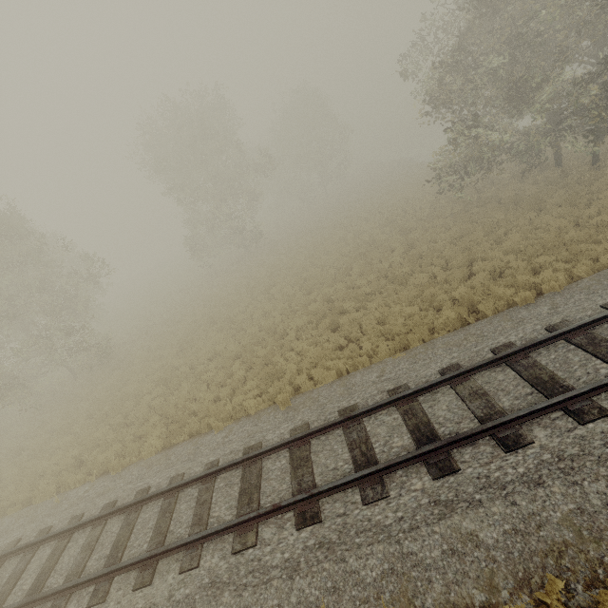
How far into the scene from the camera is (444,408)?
268 inches

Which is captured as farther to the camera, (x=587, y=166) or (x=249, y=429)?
(x=587, y=166)

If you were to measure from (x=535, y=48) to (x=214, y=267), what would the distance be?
31.0 m

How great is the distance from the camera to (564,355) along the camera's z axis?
264 inches

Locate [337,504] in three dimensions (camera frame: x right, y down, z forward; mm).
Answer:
(661, 3940, 5961)

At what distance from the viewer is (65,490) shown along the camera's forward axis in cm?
1076

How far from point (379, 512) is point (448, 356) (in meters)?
4.40

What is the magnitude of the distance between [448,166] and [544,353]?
14.0m

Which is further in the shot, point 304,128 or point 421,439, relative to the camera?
point 304,128

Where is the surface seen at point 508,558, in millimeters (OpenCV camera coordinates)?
(3002, 3726, 4457)

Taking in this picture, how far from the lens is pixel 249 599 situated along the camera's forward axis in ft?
17.5

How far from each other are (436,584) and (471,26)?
2113 centimetres

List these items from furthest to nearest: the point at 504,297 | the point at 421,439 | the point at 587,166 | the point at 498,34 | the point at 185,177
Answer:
the point at 185,177, the point at 587,166, the point at 498,34, the point at 504,297, the point at 421,439

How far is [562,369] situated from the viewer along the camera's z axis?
6461 millimetres

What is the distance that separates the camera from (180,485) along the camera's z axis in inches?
311

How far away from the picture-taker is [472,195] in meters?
19.7

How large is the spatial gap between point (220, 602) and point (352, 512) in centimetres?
284

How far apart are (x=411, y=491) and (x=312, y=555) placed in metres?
2.13

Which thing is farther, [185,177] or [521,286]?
[185,177]

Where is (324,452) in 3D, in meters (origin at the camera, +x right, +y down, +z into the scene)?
(0.48, 3.48, 7.12)

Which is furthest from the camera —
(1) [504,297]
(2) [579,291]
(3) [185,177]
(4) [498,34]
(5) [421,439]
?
(3) [185,177]

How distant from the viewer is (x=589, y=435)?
5227 mm

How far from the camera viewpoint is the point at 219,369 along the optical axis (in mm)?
14008
